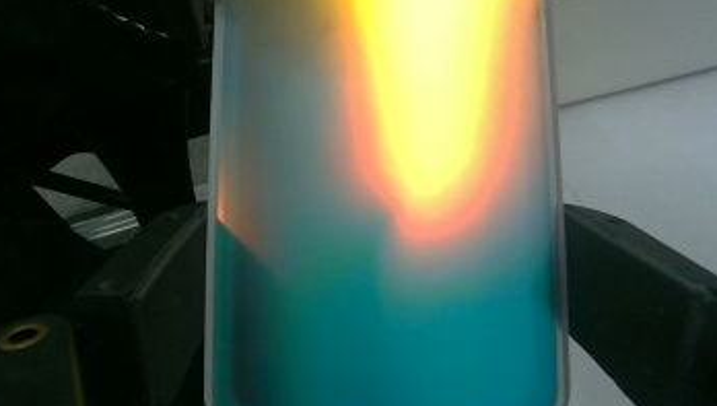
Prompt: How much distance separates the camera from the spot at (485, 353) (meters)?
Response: 0.08 m

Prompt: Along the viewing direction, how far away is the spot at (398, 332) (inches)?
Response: 3 in

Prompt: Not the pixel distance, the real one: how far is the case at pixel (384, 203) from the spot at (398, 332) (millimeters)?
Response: 23 mm

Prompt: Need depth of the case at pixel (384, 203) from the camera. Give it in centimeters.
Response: 8 cm

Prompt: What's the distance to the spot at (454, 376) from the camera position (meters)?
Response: 0.08 m

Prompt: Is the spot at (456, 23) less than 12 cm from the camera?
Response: yep

